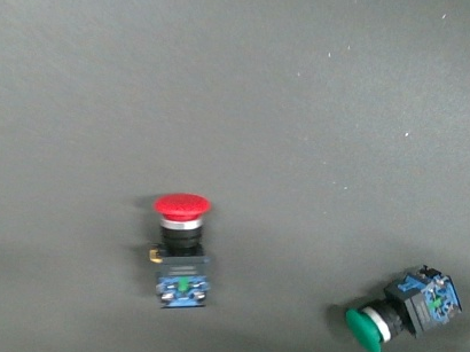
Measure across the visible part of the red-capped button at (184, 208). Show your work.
Physical size ≈ 3.7 cm
Opposite edges: (155, 208), (210, 208)
Size in the image = 210 - 155 = 55 px
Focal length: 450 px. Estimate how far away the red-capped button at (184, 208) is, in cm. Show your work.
Depth = focal length × physical size / size in the image = 450 × 3.7 / 55 = 30.3 cm
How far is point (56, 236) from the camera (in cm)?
32.6
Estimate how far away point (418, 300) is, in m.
0.32
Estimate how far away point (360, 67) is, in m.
0.31
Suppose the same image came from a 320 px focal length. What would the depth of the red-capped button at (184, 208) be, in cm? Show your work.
Depth = focal length × physical size / size in the image = 320 × 3.7 / 55 = 21.5 cm
